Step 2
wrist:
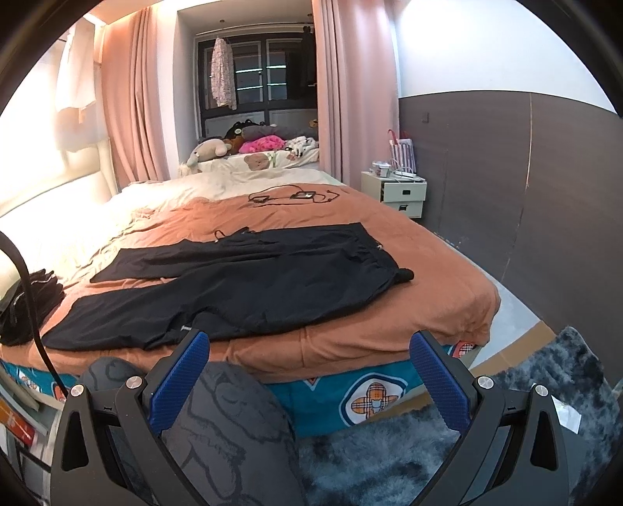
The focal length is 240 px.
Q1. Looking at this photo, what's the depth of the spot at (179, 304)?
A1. 39 cm.

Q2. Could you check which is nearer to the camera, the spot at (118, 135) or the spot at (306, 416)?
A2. The spot at (306, 416).

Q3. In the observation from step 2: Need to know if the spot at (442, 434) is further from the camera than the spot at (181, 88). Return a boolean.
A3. False

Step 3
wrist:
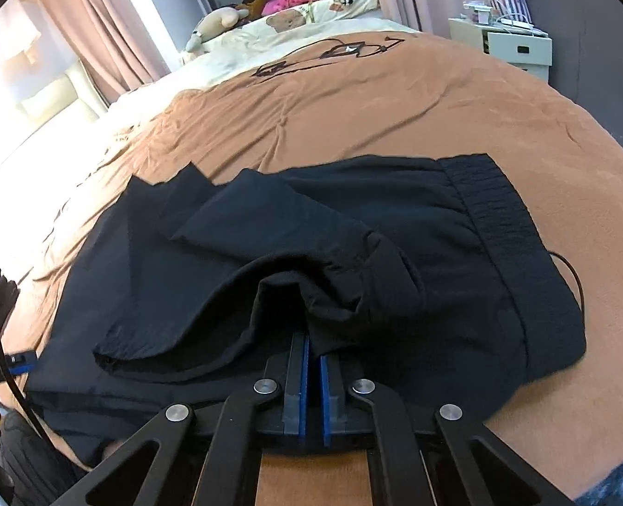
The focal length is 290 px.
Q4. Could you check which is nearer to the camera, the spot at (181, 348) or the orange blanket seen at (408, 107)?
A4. The spot at (181, 348).

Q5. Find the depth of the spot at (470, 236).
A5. 15 cm.

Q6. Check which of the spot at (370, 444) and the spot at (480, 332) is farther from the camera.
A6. The spot at (480, 332).

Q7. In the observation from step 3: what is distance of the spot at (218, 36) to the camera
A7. 120 cm.

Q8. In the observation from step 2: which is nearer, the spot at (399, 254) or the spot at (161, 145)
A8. The spot at (399, 254).

